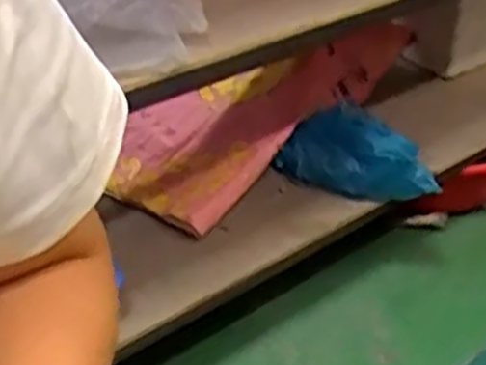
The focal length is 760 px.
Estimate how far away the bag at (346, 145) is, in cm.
132.2
